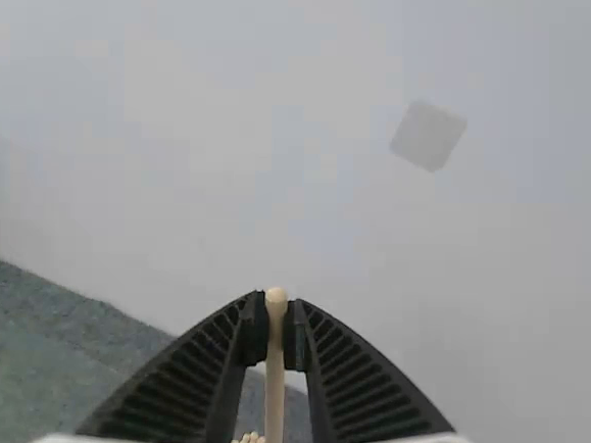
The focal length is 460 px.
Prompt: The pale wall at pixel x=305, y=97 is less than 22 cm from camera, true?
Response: no

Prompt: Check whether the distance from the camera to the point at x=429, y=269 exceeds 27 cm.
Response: yes

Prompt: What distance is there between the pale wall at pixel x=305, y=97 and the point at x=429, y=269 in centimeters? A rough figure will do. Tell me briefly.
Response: ~23 cm

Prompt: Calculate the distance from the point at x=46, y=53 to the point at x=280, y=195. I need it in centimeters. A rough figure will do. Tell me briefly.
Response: Somewhere around 32 cm.

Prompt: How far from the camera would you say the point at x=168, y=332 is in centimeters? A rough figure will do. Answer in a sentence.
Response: The camera is 64 cm from the point at x=168, y=332.

